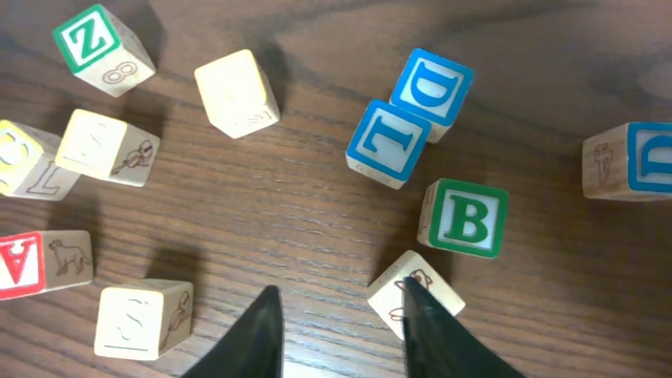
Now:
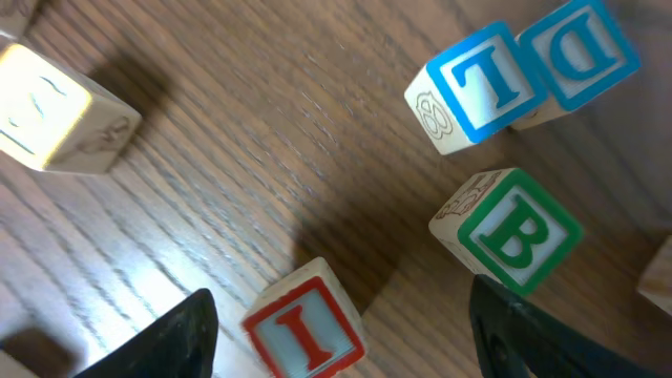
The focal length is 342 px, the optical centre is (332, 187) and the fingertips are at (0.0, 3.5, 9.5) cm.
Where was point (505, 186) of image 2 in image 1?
[440, 194]
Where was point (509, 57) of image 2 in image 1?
[392, 116]
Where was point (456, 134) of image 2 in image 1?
[392, 180]
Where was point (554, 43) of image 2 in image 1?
[414, 91]
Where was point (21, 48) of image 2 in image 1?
[107, 290]
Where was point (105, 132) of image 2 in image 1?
[179, 309]
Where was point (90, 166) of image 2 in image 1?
[181, 336]
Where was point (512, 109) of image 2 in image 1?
[414, 146]
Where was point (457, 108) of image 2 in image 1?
[381, 167]
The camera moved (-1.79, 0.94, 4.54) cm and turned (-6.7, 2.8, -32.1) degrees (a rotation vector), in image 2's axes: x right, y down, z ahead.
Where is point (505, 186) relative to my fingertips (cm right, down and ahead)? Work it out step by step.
Match in image 1: (440, 194)
Lens distortion: small
Without the rotation = (440, 194) rotated by (6.7, -2.8, 32.1) degrees = (413, 207)
Disparity in x = 413 − 505 = -92 px
Pixels from centre = 413 − 332 = 81 px
Depth = (focal length × move right − pixels from centre × move ahead) ÷ disparity = (342 × (-1.79) − 81 × 4.54) ÷ (-92) = (-612.18 − 367.74) ÷ (-92) = -979.92 ÷ (-92) = 10.7 cm
Right of the camera = (x − centre x) × depth ÷ focal length = (505 − 332) × 10.7 ÷ 342 = 5.4 cm
Down from the camera = (y − centre y) × depth ÷ focal length = (186 − 187) × 10.7 ÷ 342 = 0.0 cm
From the fingertips = (right, down, depth) − fingertips = (5.4, 0.0, 10.7) − (0.0, 3.5, 9.5) = (5.4, -3.5, 1.2) cm
Between the fingers? no
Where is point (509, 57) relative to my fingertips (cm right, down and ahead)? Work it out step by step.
Match in image 1: (392, 116)
Lens distortion: small
Without the rotation = (392, 116) rotated by (6.7, -2.8, 32.1) degrees = (417, 116)
Disparity in x = 417 − 509 = -92 px
Pixels from centre = 417 − 332 = 85 px
Depth = (focal length × move right − pixels from centre × move ahead) ÷ disparity = (342 × (-1.79) − 85 × 4.54) ÷ (-92) = (-612.18 − 385.9) ÷ (-92) = -998.08 ÷ (-92) = 10.8 cm
Right of the camera = (x − centre x) × depth ÷ focal length = (509 − 332) × 10.8 ÷ 342 = 5.6 cm
Down from the camera = (y − centre y) × depth ÷ focal length = (57 − 187) × 10.8 ÷ 342 = -4.1 cm
From the fingertips = (right, down, depth) − fingertips = (5.6, -4.1, 10.8) − (0.0, 3.5, 9.5) = (5.6, -7.6, 1.3) cm
Between the fingers? no
